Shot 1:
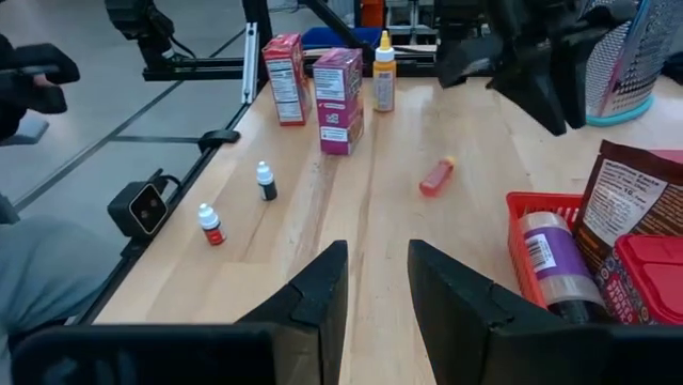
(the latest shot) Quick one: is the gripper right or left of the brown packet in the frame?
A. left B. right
A. left
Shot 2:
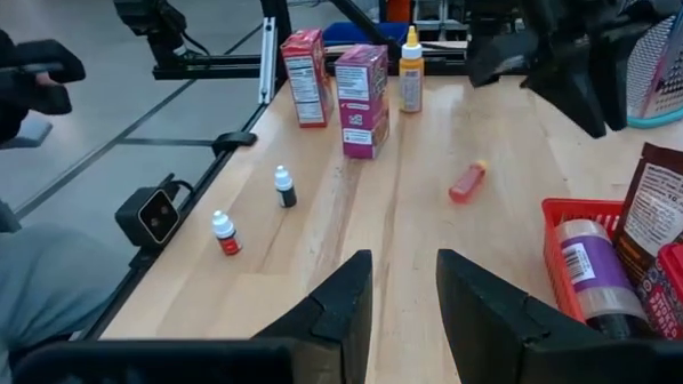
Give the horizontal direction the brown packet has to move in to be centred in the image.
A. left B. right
A. left
